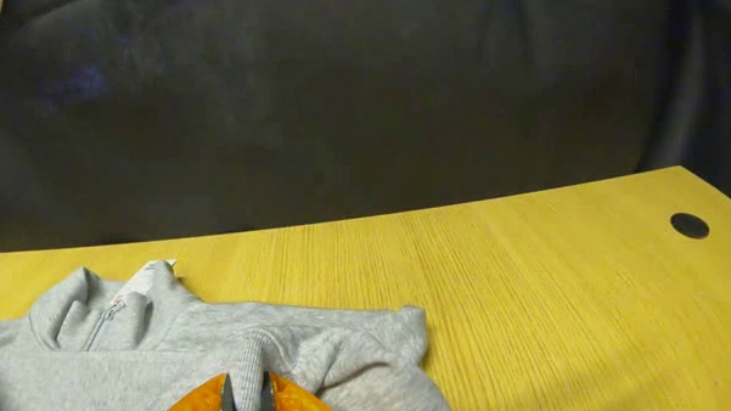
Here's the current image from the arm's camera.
In this image, which is closer: the sweatshirt at pixel 150,354 or point 487,103?
The sweatshirt at pixel 150,354.
If you measured straight from point 369,174 to the sweatshirt at pixel 150,354 with a ruler, what would you get? A rough figure will do.
0.30 metres.
From the camera's point of view, is the table at pixel 563,327 or point 369,174 farther away?
Point 369,174.
What distance is there between the table at pixel 563,327 and point 498,55? A rough figure will do.
0.30 metres.
Which object lies further away from the lens, point 397,248 or point 384,210?
Point 384,210.
Based on this photo, what's the distance between point 397,248 and point 487,103? A rough figure will do.
0.20 metres.
